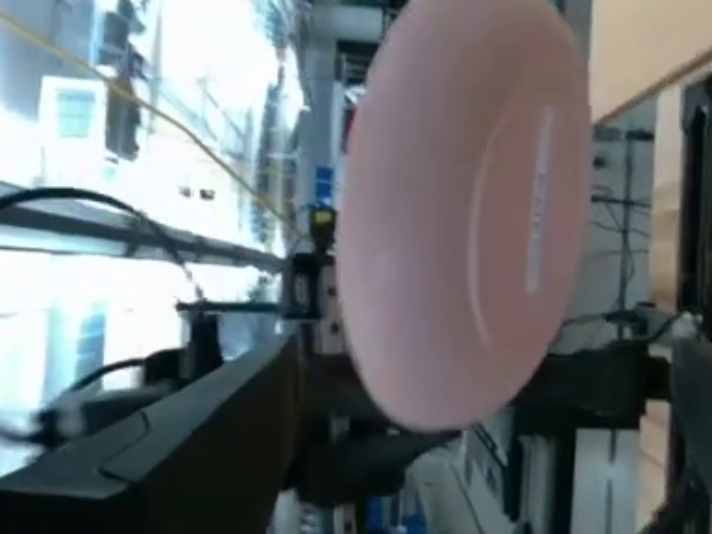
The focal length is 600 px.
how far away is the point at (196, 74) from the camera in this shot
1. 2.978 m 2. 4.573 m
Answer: 2
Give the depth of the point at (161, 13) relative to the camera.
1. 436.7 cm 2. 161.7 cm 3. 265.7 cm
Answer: 1
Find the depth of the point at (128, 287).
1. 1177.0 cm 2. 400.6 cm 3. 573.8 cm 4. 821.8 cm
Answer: 2
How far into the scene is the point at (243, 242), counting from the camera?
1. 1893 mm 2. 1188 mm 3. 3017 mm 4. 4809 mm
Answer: 4
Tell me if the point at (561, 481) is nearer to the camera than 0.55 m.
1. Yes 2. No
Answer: 2
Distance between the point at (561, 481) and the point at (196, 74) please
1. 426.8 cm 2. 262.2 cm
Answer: 1
